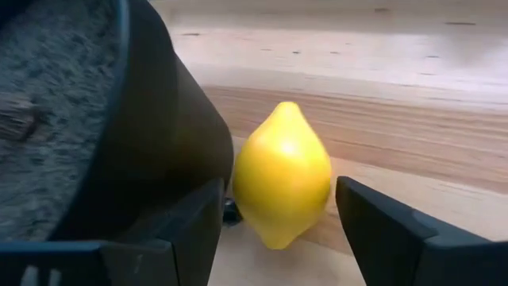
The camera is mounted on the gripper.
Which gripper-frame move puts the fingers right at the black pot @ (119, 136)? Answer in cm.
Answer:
4.6 cm left, 3.5 cm up, 3.4 cm back
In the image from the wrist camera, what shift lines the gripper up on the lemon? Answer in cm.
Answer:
0.1 cm left, 1.1 cm up
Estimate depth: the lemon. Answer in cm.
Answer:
9.7 cm
